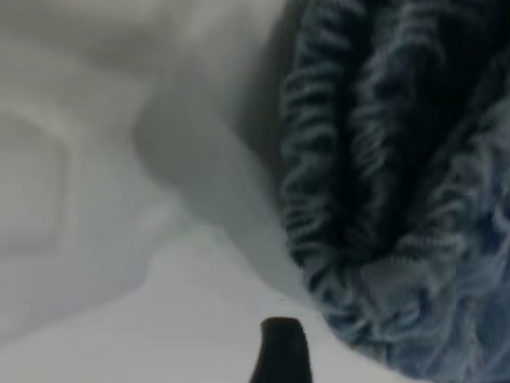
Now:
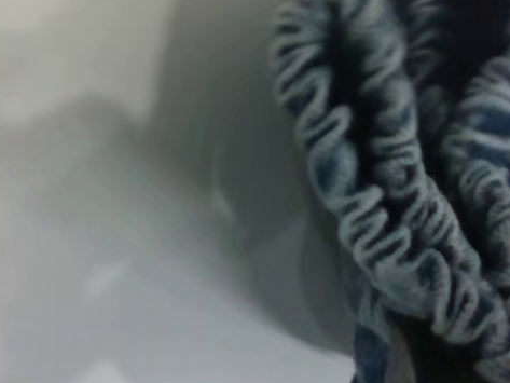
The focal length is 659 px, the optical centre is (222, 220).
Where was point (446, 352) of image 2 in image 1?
on the gripper
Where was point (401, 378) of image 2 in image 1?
on the gripper
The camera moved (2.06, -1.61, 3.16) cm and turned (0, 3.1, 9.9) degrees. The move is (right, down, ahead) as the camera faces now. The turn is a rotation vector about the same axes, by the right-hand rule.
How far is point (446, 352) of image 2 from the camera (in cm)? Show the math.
In image 1: it moves with the camera, so can't triangulate
Depth ≈ 11.3 cm
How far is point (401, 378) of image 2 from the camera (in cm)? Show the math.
In image 1: it moves with the camera, so can't triangulate
Depth ≈ 11.4 cm
